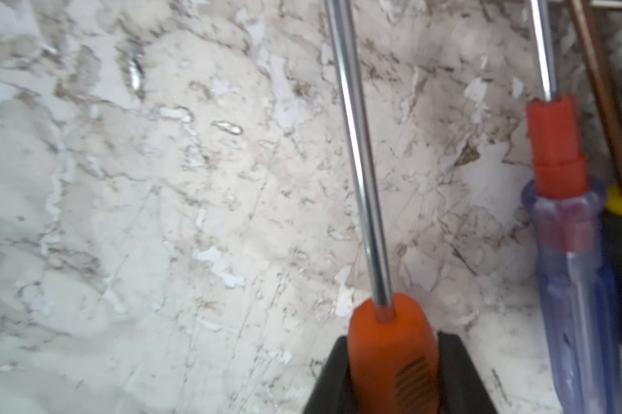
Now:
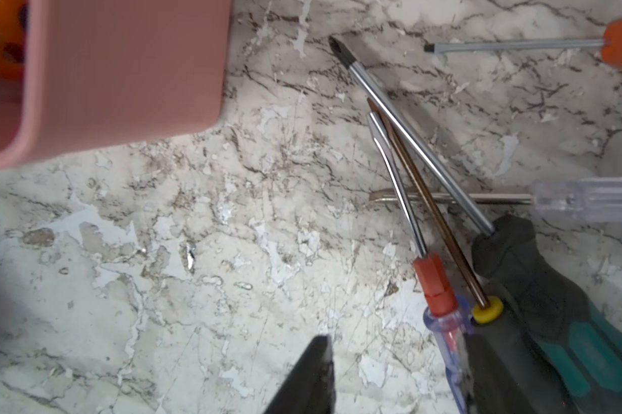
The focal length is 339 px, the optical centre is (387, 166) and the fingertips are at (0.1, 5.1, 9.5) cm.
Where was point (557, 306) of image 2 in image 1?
out of view
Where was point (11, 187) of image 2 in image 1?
out of view
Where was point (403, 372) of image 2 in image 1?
[464, 275]
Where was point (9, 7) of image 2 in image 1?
out of view
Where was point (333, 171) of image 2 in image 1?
out of view
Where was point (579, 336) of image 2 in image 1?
out of view
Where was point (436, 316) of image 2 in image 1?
[549, 198]
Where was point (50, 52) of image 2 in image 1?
out of view
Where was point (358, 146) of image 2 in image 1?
out of view
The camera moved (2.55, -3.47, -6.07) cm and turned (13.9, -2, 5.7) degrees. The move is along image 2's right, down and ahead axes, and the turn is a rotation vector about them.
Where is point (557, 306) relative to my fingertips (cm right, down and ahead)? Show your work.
In image 1: out of view, so can't triangulate
Depth: about 12.5 cm
Right of the camera: about 6.3 cm
Down from the camera: about 4.8 cm
From the fingertips = (right, down, depth) - fingertips = (6.3, 4.8, 12.5) - (0.1, 5.1, 9.5) = (6.2, -0.3, 3.0) cm
Between the fingers? no
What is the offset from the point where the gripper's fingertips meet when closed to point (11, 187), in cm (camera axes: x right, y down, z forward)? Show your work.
In image 1: out of view, so can't triangulate
Depth: about 16.4 cm
Right of the camera: about -18.4 cm
Down from the camera: about 0.9 cm
From the fingertips = (right, down, depth) - fingertips = (-18.4, 0.9, 16.4) - (0.1, 5.1, 9.5) = (-18.5, -4.2, 6.9) cm
Between the fingers? no
